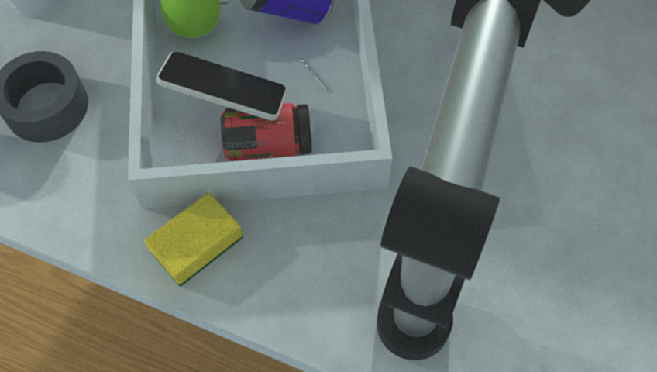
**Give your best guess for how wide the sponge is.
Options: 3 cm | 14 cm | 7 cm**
7 cm

